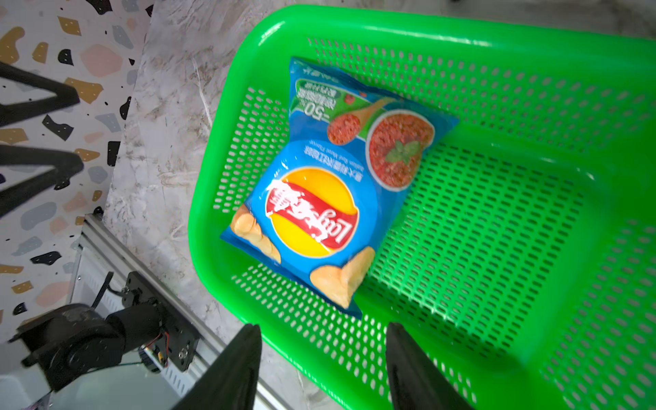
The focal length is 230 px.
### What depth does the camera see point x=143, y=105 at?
Around 44.8 cm.

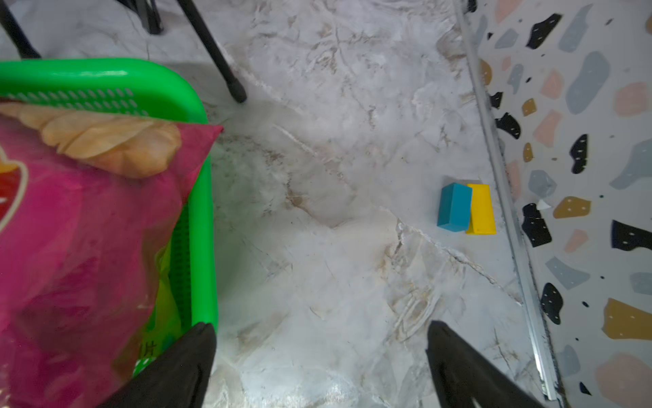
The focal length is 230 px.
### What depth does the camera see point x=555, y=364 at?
Around 30.7 cm.

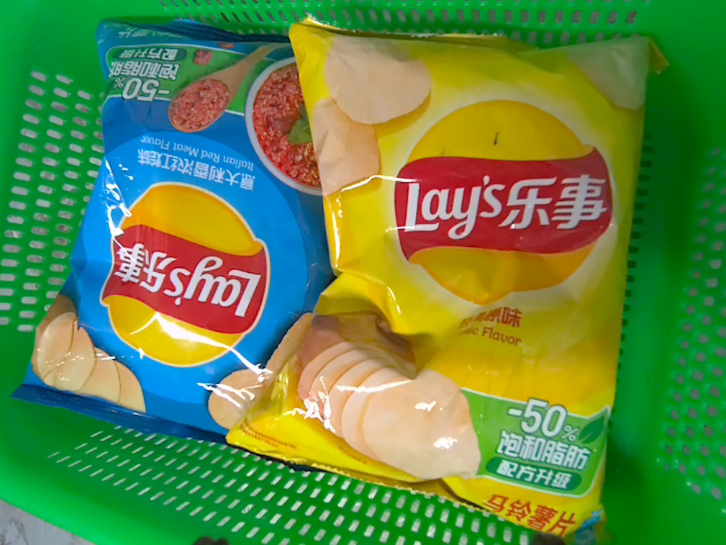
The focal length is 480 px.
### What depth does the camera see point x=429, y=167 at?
Around 18.5 cm.

